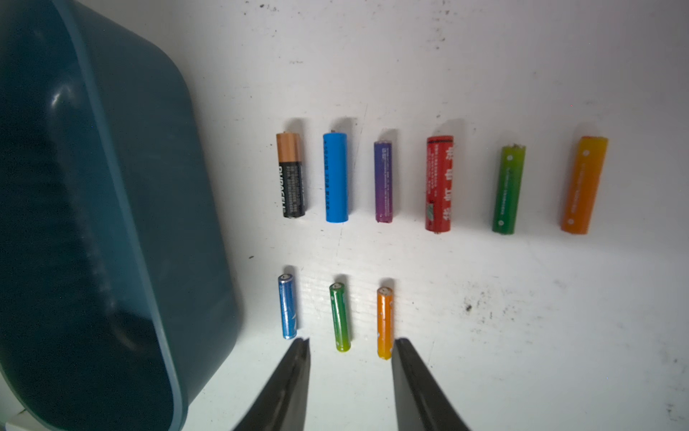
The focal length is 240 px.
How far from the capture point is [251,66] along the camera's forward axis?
0.494 feet

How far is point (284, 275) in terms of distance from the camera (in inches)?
6.67

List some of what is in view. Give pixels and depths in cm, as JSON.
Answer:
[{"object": "short trio", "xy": [340, 316], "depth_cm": 16.0}]

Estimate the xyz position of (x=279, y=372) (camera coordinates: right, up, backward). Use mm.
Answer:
(-20, -46, -75)

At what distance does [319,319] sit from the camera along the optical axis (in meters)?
0.173

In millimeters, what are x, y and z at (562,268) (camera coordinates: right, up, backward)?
(118, -27, -131)

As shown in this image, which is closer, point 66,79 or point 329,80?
point 329,80

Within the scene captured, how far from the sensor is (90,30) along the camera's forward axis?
0.101 m

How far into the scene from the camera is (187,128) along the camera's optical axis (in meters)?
0.154

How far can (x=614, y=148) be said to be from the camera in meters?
0.116

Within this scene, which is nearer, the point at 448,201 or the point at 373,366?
the point at 448,201

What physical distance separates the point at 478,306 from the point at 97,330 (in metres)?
0.310

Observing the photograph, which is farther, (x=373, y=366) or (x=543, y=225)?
(x=373, y=366)

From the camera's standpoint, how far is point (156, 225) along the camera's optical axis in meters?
0.121

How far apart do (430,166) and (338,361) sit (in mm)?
142

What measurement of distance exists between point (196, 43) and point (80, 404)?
25.9 centimetres

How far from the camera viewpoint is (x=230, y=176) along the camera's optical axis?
0.553ft

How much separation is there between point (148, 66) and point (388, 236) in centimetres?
15.9
